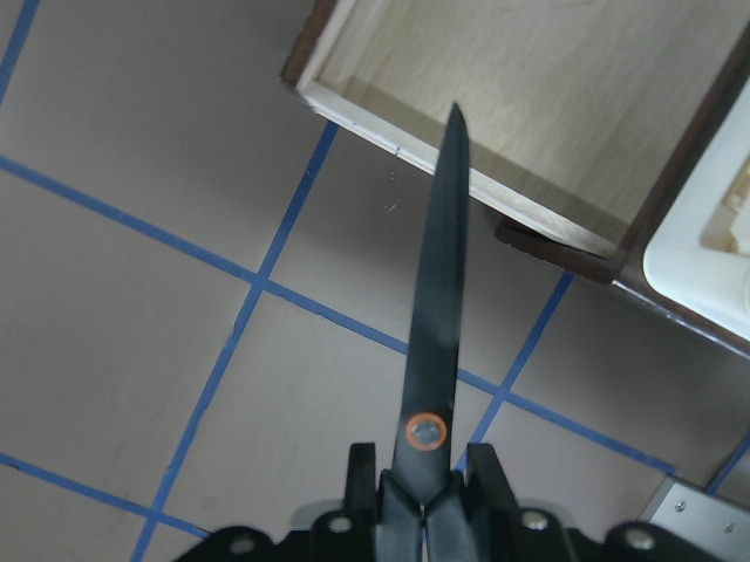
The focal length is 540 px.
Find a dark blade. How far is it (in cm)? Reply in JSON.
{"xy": [420, 471], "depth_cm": 14.9}
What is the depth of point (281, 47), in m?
0.422
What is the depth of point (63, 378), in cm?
46.5
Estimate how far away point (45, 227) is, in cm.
43.8
